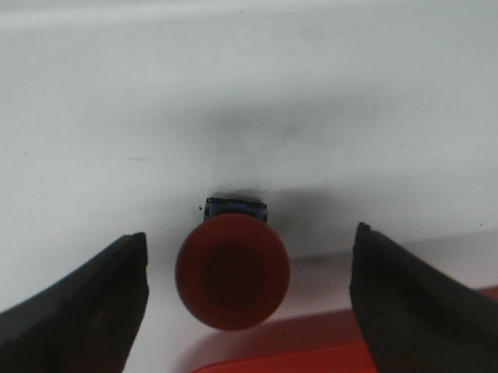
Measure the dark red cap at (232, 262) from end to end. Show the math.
Real span ≈ 3.9 cm
Endpoints: (232, 213), (232, 329)
Span in the image = 329 - 213 = 116 px
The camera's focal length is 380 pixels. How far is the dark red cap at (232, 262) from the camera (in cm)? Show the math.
Distance from the camera = focal length × real span / span in the image = 380 × 3.9 / 116 = 12.8 cm
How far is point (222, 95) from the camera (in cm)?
20.2
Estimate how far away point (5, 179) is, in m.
0.195
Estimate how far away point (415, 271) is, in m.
0.086
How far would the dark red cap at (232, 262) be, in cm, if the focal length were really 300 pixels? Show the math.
Distance from the camera = focal length × real span / span in the image = 300 × 3.9 / 116 = 10.1 cm
